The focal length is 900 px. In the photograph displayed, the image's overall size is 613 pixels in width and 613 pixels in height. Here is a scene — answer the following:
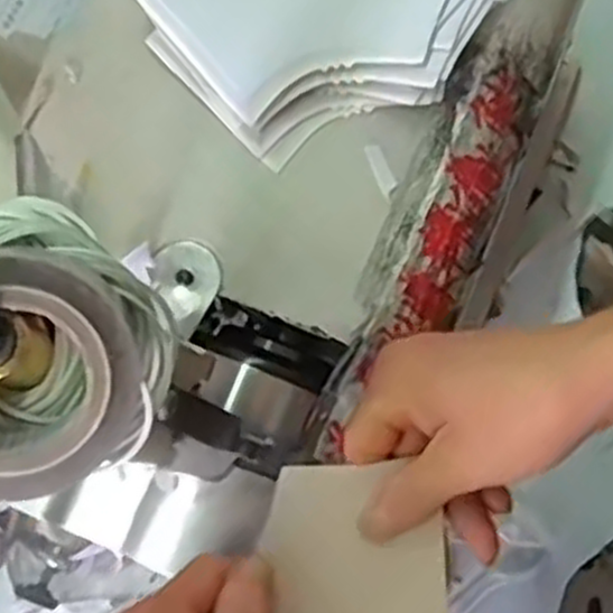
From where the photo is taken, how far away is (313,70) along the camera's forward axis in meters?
0.400

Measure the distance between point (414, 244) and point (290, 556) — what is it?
0.144 m

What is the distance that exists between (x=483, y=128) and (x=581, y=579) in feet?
0.721

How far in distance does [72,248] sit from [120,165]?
20.7cm

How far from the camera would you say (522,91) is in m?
0.418

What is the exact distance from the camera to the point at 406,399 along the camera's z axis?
341 millimetres

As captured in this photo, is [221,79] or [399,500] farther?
[221,79]

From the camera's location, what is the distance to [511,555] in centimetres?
50.4

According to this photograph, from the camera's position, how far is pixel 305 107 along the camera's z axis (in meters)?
0.408

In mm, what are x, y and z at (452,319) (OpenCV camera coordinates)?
(66, 6, 406)

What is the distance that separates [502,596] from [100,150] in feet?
1.060

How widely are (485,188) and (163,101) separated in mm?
155

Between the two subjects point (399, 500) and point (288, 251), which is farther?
point (288, 251)

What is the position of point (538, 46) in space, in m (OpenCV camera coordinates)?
(0.111, -0.125, 0.423)

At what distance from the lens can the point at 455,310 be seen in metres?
0.407

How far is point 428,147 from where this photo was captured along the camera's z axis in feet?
1.338

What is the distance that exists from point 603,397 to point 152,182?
8.66 inches

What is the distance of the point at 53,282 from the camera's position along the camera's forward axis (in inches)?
7.71

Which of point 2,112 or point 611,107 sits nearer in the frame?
point 2,112

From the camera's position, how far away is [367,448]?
14.21 inches

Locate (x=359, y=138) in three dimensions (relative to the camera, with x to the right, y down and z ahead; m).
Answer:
(0.024, -0.077, 0.410)

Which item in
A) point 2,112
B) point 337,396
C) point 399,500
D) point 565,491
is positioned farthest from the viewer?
point 565,491

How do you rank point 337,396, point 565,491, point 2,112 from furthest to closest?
1. point 565,491
2. point 337,396
3. point 2,112
